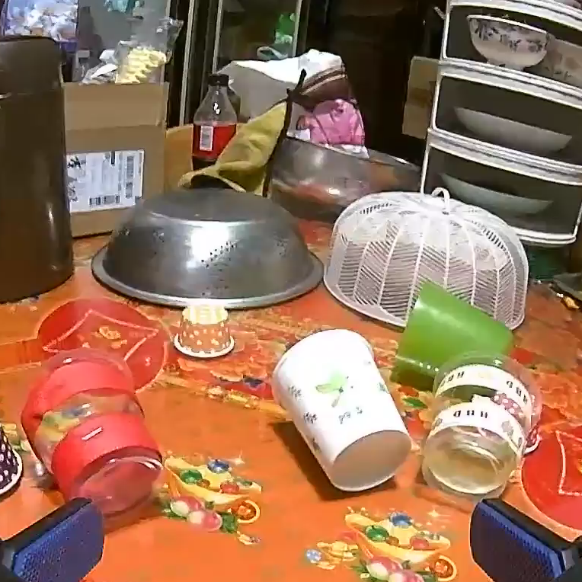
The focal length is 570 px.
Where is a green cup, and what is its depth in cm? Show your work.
Location: (444, 326)
Opposite edges: (424, 389), (472, 306)
Size in pixels = √((472 − 424)² + (389 − 306)²) = 96 px
Real size ≈ 7.4 cm
Depth = focal length × real size / size in pixels = 570 × 7.4 / 96 = 43.9 cm
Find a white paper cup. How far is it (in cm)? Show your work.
Location: (330, 385)
Opposite edges: (306, 338), (379, 484)
Size in pixels = √((379 − 306)² + (484 − 338)²) = 163 px
Real size ≈ 9.4 cm
Depth = focal length × real size / size in pixels = 570 × 9.4 / 163 = 32.9 cm
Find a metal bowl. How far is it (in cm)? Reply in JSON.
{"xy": [203, 244], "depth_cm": 52.6}
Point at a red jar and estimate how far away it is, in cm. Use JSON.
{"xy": [84, 426], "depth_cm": 26.5}
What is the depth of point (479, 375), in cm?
32.7
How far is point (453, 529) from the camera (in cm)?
31.0
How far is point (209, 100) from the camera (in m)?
0.699
